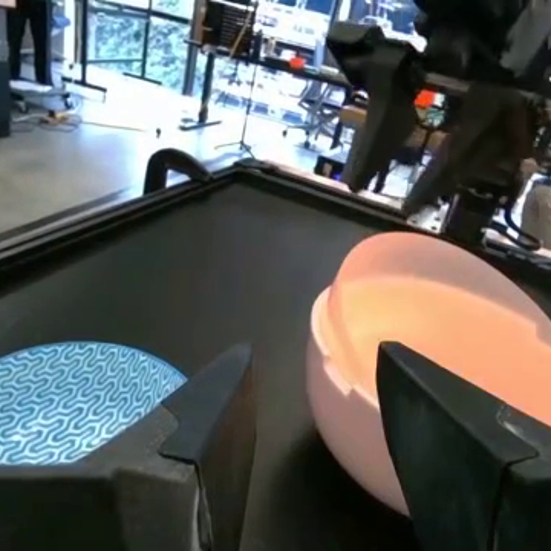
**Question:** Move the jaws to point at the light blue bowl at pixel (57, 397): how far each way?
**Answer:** Left by 12.6 cm, down by 9.5 cm

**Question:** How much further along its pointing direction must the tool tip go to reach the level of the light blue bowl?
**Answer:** 13.2 cm

